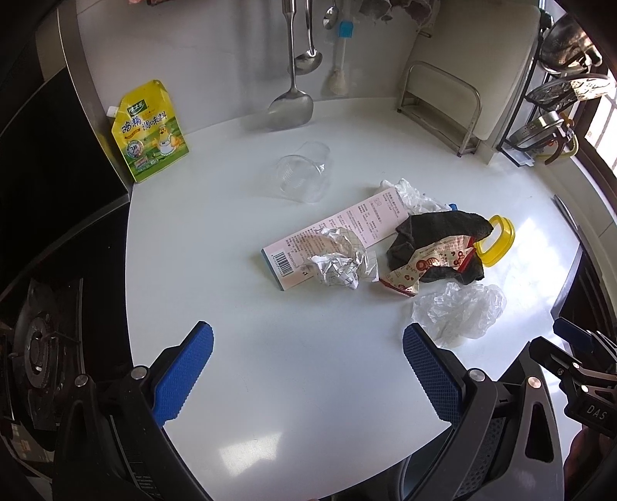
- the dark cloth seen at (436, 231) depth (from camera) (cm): 25.3
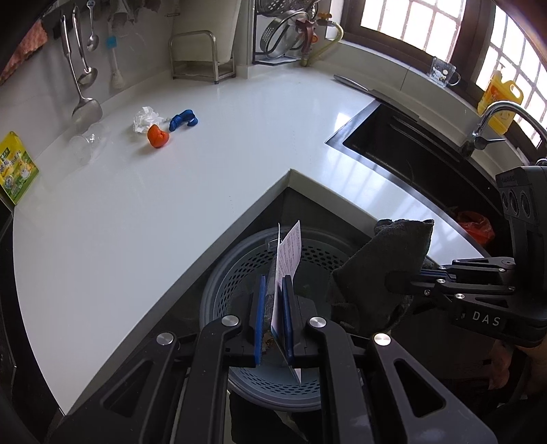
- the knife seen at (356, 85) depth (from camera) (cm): 51.7
